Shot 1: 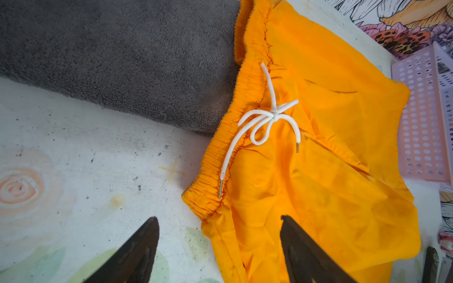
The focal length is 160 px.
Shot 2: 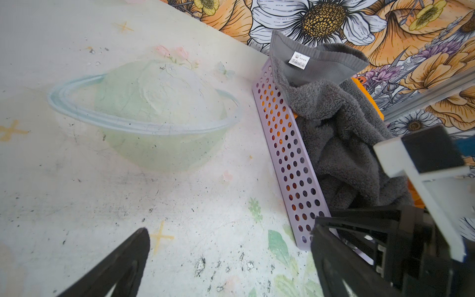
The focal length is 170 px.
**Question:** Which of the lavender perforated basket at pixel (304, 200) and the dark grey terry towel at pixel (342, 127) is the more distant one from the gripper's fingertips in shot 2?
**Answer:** The dark grey terry towel.

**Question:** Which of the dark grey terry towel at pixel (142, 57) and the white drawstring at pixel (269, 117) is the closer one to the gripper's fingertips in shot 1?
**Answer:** The white drawstring.

